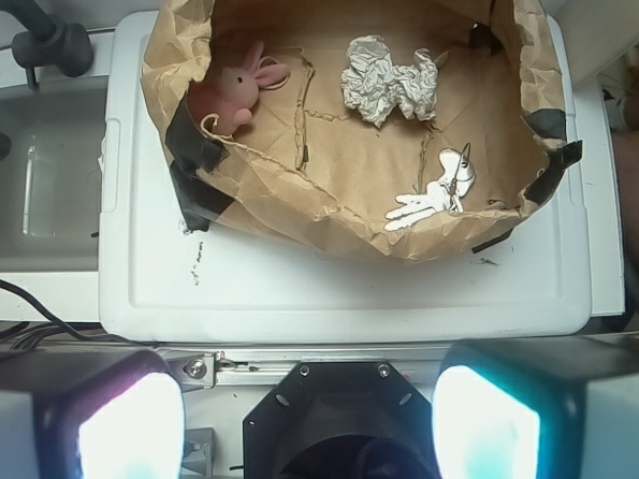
[request] camera to the spot at pixel [275, 334] distance pls
I need it in centimeters. Roughly is fine.
[reply] The spot at pixel [275, 334] sits about 28 centimeters away.
[request] Find the depth of the grey sink basin at pixel [41, 190]. I need it in centimeters. Roughly is fine.
[reply] Estimated at 31 centimeters.
[request] Depth of the spot at pixel [307, 12] from the viewer in centimeters? Roughly is fine.
[reply] 30 centimeters, roughly.
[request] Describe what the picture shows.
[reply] Seen from above, an open brown paper bag with black tape on its edges holds a pink toy bunny, crumpled paper and a white hand-shaped item, beside a grey sink and above the lit gripper.
[request] Tell me the distance from the viewpoint to the point at pixel [30, 33]. I need it in centimeters. Roughly is fine.
[reply] Depth: 26 centimeters.
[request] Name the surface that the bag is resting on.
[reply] A white plastic board or lid
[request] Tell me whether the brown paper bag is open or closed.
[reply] The brown paper bag is open.
